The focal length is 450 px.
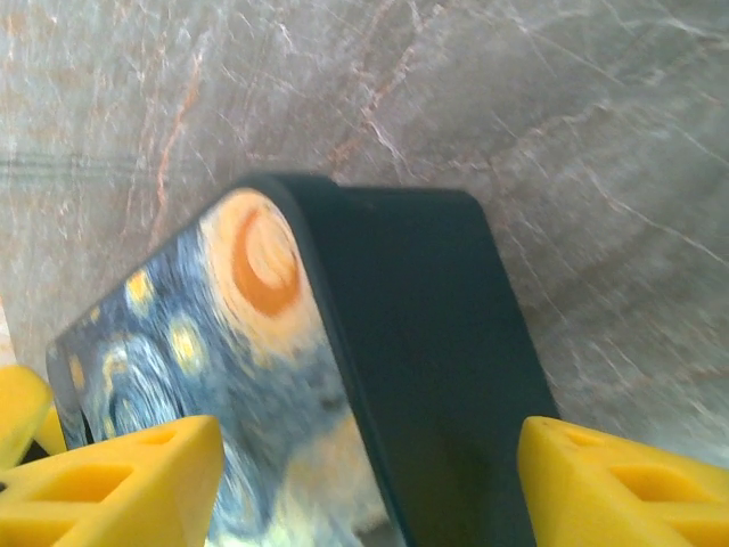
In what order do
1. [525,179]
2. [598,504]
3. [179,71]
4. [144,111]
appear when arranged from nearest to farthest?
[598,504] → [525,179] → [179,71] → [144,111]

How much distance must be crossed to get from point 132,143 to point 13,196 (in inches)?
11.41

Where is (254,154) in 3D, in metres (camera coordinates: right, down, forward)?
(-0.051, -0.051, 0.198)

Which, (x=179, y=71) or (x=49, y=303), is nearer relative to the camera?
(x=179, y=71)

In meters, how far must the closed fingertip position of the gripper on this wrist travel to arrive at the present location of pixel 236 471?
0.032

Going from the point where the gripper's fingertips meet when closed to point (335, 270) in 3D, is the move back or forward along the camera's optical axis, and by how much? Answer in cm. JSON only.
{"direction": "back", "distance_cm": 1.7}

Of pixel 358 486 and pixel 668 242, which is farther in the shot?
pixel 668 242

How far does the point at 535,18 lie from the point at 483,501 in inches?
4.63

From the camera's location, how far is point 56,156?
36.0cm

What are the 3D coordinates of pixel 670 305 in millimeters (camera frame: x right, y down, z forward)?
(72, 9, 106)

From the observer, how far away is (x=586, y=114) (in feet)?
0.369

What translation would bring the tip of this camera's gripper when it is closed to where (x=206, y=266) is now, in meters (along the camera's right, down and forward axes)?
(-0.035, -0.036, 0.001)

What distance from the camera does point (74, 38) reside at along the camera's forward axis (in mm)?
306

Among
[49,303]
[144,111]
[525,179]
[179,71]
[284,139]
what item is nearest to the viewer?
[525,179]

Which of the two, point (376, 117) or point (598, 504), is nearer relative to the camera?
point (598, 504)

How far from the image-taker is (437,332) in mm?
93

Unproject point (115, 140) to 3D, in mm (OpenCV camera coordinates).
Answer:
(-164, -84, 286)

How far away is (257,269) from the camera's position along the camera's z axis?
83mm

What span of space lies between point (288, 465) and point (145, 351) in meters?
0.058

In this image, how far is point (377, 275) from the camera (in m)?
0.084

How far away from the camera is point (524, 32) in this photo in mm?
119

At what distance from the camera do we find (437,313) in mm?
95

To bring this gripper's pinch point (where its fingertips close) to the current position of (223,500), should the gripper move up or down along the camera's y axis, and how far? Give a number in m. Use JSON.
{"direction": "down", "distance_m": 0.019}

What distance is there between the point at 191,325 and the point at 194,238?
2.0 centimetres

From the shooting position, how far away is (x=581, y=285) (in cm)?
11.8

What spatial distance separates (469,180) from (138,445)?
4.25 inches

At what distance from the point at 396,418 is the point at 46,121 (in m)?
0.424
